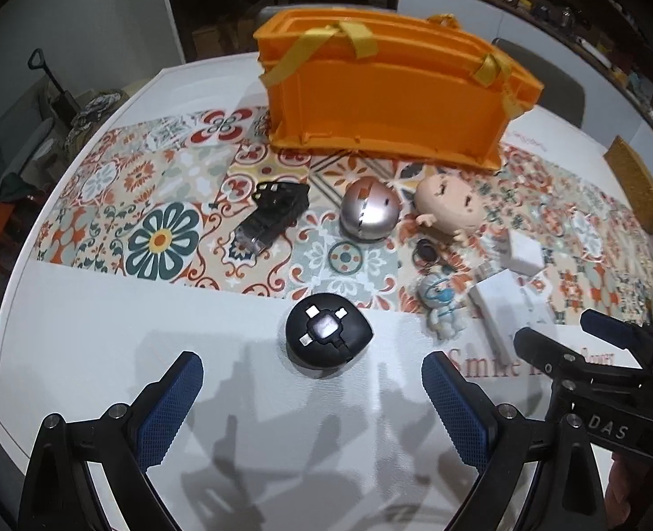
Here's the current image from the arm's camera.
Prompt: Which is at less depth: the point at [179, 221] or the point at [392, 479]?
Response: The point at [392, 479].

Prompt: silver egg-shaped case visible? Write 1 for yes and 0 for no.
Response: 1

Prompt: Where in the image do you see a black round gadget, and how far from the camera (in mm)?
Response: [328, 333], 177 mm

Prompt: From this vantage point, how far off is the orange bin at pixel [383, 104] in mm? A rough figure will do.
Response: 240 mm.

